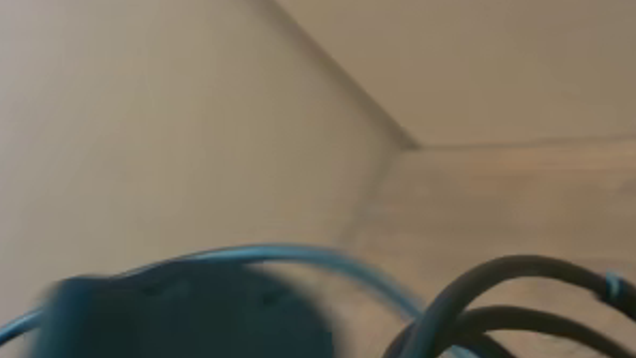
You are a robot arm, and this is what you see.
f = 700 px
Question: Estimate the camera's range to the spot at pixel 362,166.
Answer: 116.1 cm

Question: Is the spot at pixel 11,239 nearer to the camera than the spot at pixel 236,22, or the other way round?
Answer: the spot at pixel 11,239

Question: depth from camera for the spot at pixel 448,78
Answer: 90.8 cm

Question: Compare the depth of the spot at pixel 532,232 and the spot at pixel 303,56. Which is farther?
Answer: the spot at pixel 303,56

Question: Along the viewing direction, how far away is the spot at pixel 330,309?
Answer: 105.7 cm

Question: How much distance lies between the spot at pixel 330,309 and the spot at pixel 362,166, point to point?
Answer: 24.8 cm

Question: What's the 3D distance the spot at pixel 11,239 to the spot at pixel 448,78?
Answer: 58.6 cm

